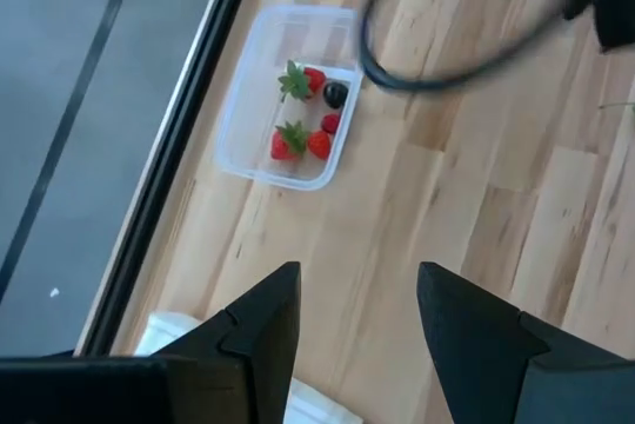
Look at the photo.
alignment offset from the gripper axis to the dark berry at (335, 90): Left by 0.8 cm, up by 4.3 cm
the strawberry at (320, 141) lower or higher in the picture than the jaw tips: Higher
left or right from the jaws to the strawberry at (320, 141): Left
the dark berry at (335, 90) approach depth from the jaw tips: 31.5 cm
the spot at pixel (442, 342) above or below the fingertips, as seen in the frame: Below
